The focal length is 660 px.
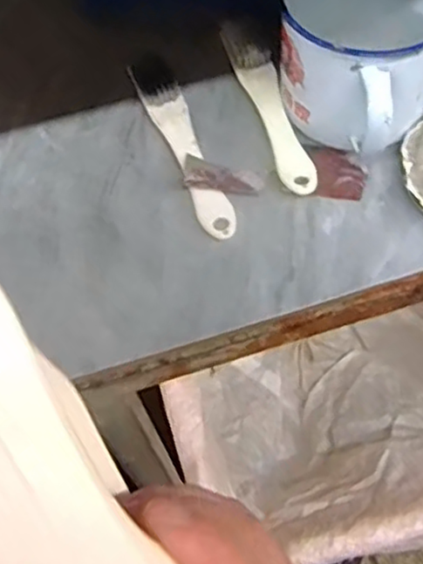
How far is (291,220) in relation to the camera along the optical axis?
410 mm

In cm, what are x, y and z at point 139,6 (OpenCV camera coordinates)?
(-5.3, -20.5, 46.3)

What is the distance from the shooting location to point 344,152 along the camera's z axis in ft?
1.39

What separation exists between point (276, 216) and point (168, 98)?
115 mm

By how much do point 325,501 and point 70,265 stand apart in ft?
1.89

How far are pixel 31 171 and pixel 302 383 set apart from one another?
0.80 meters

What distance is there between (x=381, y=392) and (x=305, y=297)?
0.73 m

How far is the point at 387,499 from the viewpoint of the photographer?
806 mm

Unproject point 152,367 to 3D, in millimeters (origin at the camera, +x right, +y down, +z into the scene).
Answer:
(-34, 45, 389)

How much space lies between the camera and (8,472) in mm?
173

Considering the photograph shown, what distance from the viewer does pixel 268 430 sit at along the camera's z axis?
1.10 metres

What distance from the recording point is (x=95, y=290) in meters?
0.40

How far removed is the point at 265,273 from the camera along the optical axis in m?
0.40

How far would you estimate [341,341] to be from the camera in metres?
1.14

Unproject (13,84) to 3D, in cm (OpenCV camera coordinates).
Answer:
(-14.9, -15.0, 47.9)

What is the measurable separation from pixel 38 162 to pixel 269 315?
189 mm

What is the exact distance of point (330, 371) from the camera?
1.14 meters
